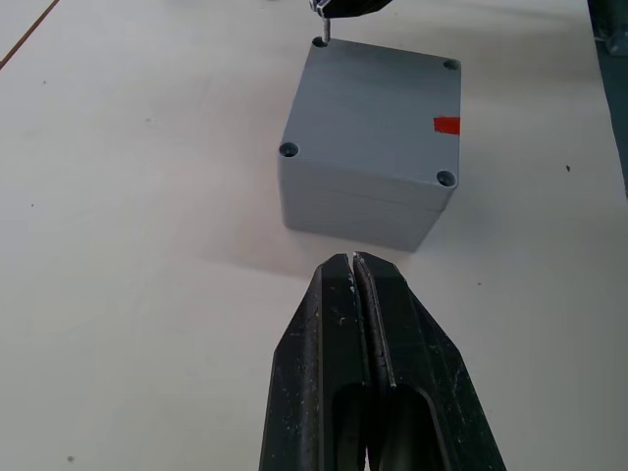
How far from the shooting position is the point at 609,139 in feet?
0.776

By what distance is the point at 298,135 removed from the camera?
0.153 metres

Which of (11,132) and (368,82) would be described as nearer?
(368,82)

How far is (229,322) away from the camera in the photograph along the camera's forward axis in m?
0.176

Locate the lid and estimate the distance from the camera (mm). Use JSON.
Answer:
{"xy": [378, 105], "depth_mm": 161}

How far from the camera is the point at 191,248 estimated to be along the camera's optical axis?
0.632 feet

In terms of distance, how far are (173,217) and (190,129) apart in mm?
60

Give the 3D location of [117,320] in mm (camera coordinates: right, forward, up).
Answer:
(-92, 176, -40)

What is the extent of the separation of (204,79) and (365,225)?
15.1cm

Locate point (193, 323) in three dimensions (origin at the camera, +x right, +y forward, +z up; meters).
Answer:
(-0.056, 0.176, -0.041)

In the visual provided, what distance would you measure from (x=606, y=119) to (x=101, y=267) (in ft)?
1.023

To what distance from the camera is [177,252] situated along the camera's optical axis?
0.629ft

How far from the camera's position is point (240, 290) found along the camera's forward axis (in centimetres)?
18.3

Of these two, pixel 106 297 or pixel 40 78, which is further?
pixel 40 78

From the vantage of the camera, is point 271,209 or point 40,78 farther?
point 40,78

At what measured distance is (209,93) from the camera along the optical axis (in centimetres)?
24.2

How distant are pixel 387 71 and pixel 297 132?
5.4 centimetres

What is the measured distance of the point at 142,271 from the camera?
18.7 cm
